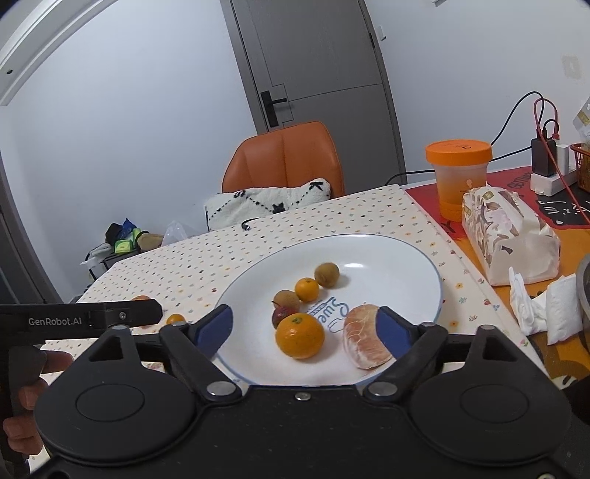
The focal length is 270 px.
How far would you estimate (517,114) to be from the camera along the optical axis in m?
0.564

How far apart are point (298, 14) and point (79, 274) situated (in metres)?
2.798

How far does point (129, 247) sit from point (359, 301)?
189.6 cm

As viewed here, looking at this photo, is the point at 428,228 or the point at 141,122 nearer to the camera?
the point at 428,228

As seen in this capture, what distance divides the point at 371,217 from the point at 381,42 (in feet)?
4.967

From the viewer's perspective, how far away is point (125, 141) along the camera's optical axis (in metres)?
1.539

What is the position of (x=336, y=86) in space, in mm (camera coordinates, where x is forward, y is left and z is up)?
(1494, -202, 964)

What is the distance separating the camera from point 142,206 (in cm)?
175.3

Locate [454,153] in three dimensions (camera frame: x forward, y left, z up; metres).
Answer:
(0.305, -0.195, 0.116)

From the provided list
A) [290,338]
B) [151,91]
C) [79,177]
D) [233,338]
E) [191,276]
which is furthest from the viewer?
[79,177]

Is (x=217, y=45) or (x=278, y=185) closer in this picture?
(x=278, y=185)

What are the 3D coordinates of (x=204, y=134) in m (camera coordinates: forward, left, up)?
(1.589, 0.632, 0.697)

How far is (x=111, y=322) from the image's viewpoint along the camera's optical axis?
137 mm

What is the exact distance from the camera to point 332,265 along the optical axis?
0.931ft

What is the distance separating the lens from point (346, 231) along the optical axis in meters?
0.412

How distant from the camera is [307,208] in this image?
0.560 m

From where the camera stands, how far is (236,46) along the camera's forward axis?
134.3 centimetres

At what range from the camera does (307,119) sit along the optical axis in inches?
62.20

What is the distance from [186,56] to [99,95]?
738 millimetres

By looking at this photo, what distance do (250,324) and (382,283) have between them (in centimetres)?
13.5

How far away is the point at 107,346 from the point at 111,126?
210.6 centimetres

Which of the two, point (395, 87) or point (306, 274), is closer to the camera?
point (306, 274)

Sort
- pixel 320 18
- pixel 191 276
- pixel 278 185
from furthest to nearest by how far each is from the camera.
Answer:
pixel 320 18
pixel 278 185
pixel 191 276
